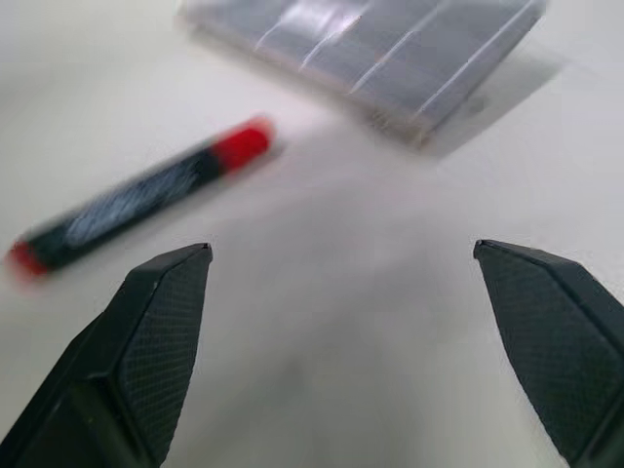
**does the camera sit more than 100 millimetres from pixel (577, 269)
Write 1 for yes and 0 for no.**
0

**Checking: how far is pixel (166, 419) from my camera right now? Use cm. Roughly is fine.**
7 centimetres

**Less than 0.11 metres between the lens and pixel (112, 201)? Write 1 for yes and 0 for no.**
0

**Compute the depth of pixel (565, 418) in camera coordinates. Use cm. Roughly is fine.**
7 centimetres

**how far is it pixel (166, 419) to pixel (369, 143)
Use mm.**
156 millimetres

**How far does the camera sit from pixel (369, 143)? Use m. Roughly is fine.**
0.19 metres

